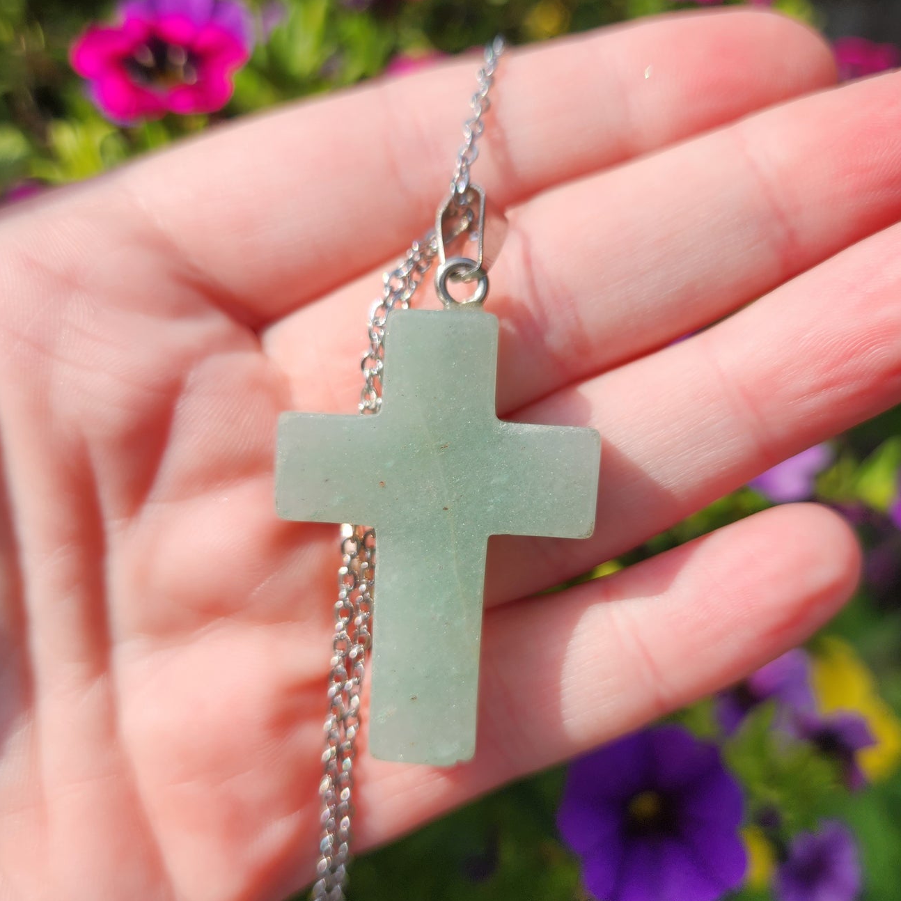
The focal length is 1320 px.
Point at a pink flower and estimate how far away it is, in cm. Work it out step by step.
Position in the image: (166, 52)
Endpoints: (88, 81), (250, 20)
Apparent span = √((250 - 88)² + (81 - 20)²) = 173 px
Physical span ≈ 4.3 cm
Distance = focal length · physical span / apparent span = 1320 · 4.3 / 173 = 32.8 cm
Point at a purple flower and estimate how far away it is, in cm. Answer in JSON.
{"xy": [655, 824], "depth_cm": 29.6}
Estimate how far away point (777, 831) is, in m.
0.32
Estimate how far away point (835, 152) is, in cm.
27.7
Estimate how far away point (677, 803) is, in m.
0.30
